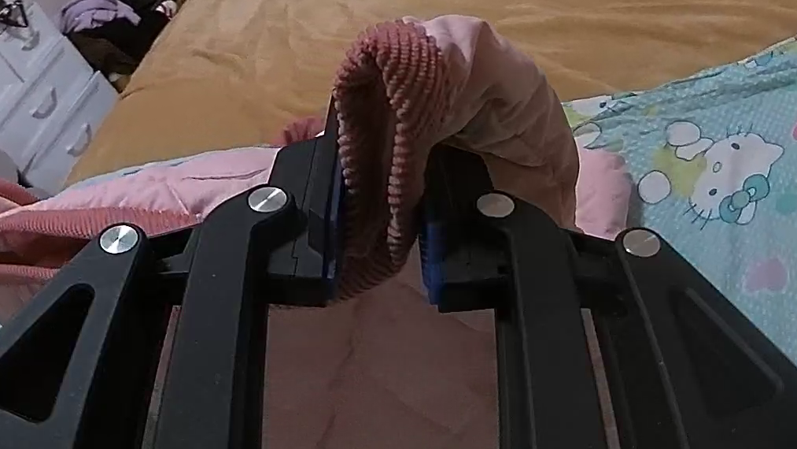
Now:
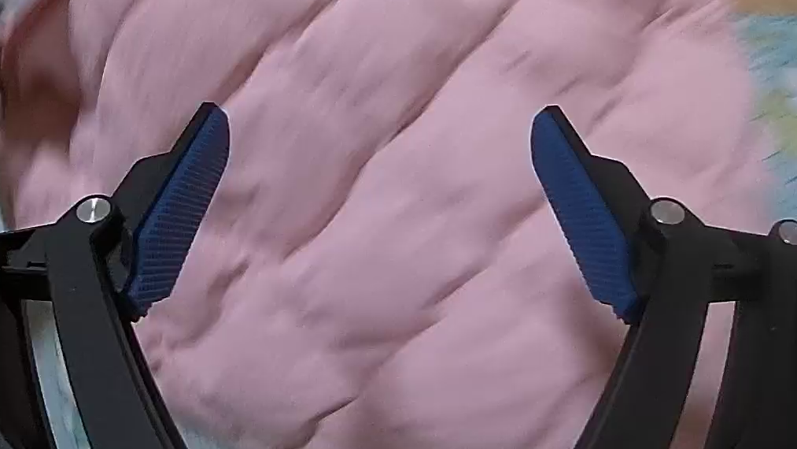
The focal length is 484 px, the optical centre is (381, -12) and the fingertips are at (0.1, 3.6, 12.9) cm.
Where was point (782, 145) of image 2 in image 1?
[673, 188]
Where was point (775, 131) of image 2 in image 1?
[666, 179]
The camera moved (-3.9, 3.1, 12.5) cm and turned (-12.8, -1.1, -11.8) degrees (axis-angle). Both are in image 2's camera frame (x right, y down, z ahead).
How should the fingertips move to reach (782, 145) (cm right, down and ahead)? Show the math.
In image 1: (673, 188)
Lens distortion: too large to triangulate
Depth by eye: about 20.9 cm
Right of the camera: about 24.8 cm
Down from the camera: about 9.7 cm
From the fingertips = (right, down, depth) - fingertips = (24.8, 9.7, 20.9) - (0.1, 3.6, 12.9) = (24.7, 6.1, 8.0) cm
Would closing now pinch that exact spot? no
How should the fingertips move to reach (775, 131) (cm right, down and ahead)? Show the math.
In image 1: (666, 179)
Lens distortion: too large to triangulate
Depth by eye: about 21.8 cm
Right of the camera: about 24.8 cm
Down from the camera: about 8.9 cm
From the fingertips = (right, down, depth) - fingertips = (24.8, 8.9, 21.8) - (0.1, 3.6, 12.9) = (24.7, 5.3, 8.9) cm
Would closing now pinch that exact spot? no
